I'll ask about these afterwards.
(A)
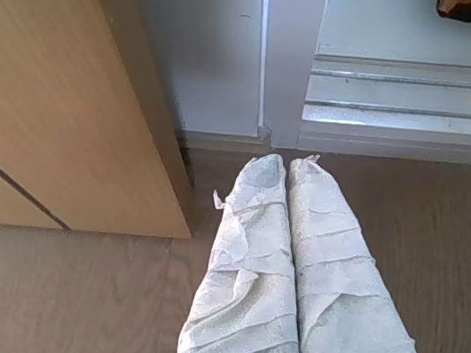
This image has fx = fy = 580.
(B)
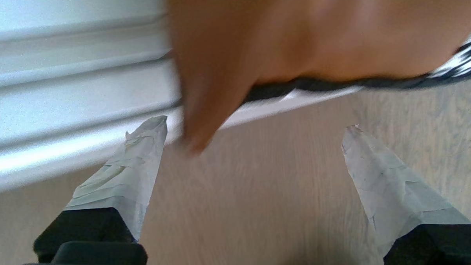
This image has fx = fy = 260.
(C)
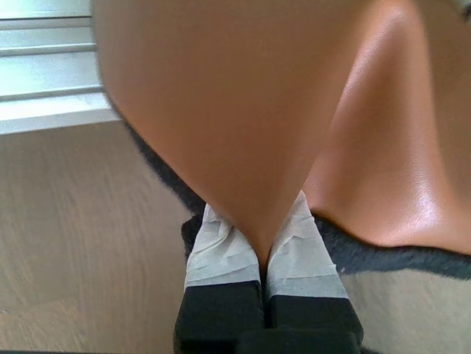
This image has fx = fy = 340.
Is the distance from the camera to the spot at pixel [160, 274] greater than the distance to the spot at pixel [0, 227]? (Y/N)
Y
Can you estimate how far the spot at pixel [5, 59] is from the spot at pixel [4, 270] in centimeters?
around 24.8 cm
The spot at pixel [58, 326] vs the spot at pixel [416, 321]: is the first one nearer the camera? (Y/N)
Y
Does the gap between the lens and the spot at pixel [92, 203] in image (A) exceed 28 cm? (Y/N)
Y
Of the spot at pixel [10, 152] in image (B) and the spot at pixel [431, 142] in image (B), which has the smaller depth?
the spot at pixel [10, 152] in image (B)
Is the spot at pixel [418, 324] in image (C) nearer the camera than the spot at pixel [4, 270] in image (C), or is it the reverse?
the spot at pixel [4, 270] in image (C)
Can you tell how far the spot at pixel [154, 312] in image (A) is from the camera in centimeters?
around 67.8 cm
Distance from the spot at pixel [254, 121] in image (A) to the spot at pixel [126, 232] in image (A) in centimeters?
around 20.2 cm
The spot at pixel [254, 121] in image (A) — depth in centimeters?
around 65.2 cm
